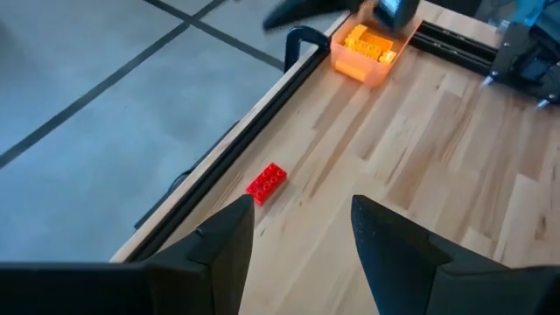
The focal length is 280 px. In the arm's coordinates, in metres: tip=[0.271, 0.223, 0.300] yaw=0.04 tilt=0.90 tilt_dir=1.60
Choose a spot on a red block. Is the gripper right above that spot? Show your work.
Red block: at (271, 178)
Going straight down, the gripper lands at: (288, 297)
Error right in the picture ≈ -0.025 m
Error up in the picture ≈ 0.162 m
Picture right, in the arm's axes = (cos(yaw), sin(yaw)) = (cos(0.04), sin(0.04)) = (0.999, 0.040)
Picture up, in the arm's axes = (-sin(yaw), cos(yaw)) = (-0.040, 0.999)
Move = error right × picture right + error up × picture up = -0.025 × (0.999, 0.040) + 0.162 × (-0.040, 0.999) = (-0.031, 0.161) m
Target = tip + move = (0.271, 0.223) + (-0.031, 0.161) = (0.240, 0.384) m
Distance to move = √((-0.031)² + 0.161²) = 0.164 m
Lined up (within 0.02 m)? 0.164 ≥ 0.02, so no
